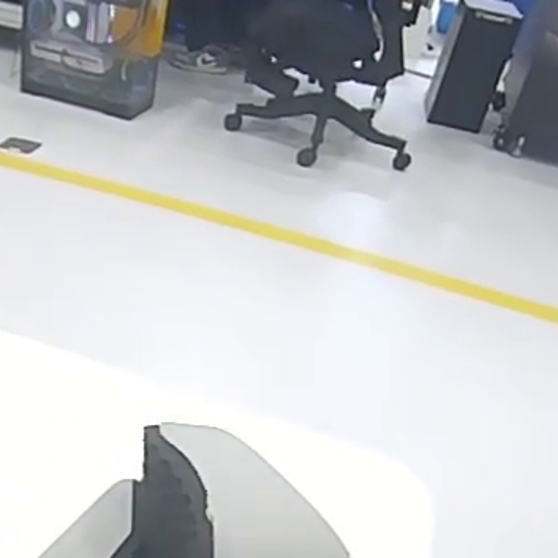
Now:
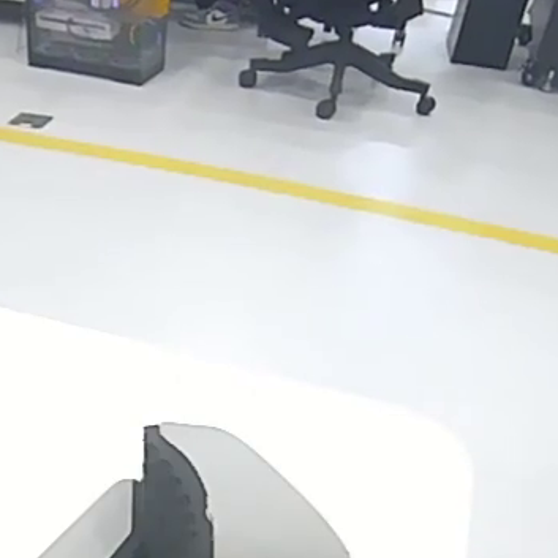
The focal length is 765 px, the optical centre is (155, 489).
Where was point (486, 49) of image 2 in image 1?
[461, 112]
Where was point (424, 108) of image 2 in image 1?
[400, 163]
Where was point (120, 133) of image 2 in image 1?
[107, 164]
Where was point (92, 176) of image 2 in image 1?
[77, 203]
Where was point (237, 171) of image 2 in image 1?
[219, 209]
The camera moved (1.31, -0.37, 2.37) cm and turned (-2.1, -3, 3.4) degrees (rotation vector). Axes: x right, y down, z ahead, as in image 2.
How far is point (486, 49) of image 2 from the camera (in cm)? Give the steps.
Match in image 1: (461, 112)
Lens distortion: too large to triangulate
Estimated depth ≈ 288.3 cm
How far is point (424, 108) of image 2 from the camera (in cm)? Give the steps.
Match in image 1: (400, 163)
Lens distortion: too large to triangulate
Estimated depth ≈ 250.7 cm
